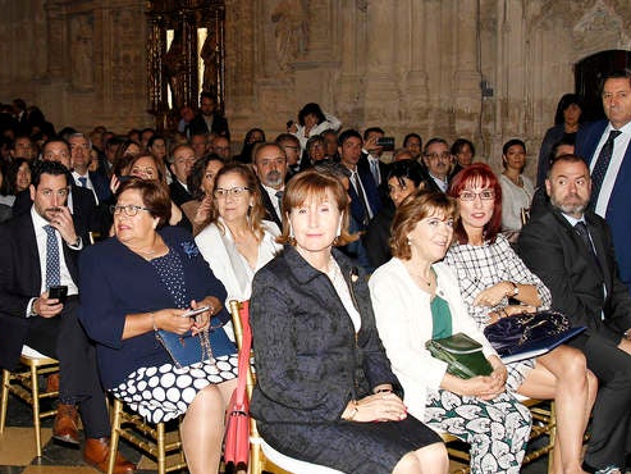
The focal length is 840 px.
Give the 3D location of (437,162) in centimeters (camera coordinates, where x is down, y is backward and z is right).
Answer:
(-65, -732, 104)

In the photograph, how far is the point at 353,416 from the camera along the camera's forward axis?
2.86 m

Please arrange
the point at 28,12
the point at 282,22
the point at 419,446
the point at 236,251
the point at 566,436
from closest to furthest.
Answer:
the point at 419,446 < the point at 566,436 < the point at 236,251 < the point at 282,22 < the point at 28,12

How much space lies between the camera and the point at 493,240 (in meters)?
3.92

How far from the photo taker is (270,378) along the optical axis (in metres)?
2.84

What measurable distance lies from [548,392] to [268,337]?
1.47m

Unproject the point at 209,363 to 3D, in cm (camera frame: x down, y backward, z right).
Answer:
(55, -363, -46)

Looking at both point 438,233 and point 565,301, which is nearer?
point 438,233

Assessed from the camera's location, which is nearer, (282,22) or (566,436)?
(566,436)

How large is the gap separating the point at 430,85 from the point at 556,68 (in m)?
1.79

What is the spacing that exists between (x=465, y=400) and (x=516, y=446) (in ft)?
0.82

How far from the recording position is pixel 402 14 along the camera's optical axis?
11504 millimetres

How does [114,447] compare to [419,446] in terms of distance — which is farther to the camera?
[114,447]

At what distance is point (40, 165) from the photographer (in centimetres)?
448

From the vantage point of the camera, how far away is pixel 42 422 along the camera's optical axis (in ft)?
15.3

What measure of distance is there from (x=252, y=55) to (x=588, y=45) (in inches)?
204

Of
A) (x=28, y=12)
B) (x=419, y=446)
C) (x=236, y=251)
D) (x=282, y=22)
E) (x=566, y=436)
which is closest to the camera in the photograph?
(x=419, y=446)

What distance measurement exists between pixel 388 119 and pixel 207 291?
8029 millimetres

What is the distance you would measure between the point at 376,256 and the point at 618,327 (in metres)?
1.79

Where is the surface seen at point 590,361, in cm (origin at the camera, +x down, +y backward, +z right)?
(58, -395, 126)

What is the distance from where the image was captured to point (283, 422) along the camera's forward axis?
2896 mm

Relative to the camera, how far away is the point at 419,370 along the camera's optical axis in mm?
3187

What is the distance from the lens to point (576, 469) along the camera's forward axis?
3655 millimetres
